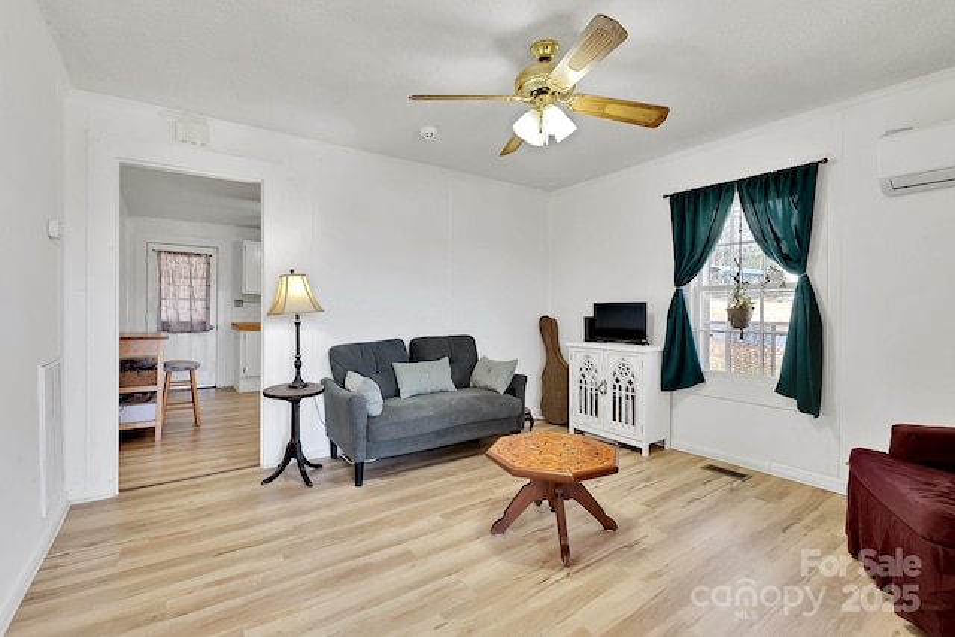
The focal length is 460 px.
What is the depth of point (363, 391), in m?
3.117
